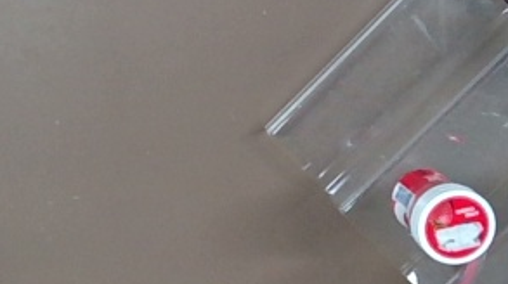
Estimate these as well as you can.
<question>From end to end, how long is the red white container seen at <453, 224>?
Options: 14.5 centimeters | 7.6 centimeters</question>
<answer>7.6 centimeters</answer>
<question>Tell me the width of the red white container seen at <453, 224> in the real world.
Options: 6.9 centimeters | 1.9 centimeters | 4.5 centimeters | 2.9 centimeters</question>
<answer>4.5 centimeters</answer>
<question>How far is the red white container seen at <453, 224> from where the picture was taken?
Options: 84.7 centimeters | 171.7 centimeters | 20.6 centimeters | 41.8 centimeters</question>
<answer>41.8 centimeters</answer>
